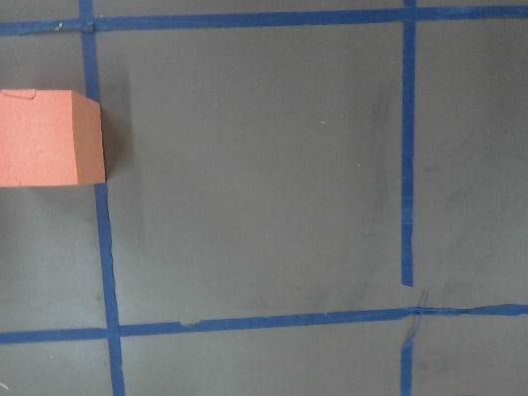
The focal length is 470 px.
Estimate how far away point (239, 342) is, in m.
0.39
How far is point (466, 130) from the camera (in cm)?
37.3
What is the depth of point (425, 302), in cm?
39.5
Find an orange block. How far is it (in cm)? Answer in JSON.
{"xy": [41, 135], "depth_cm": 29.6}
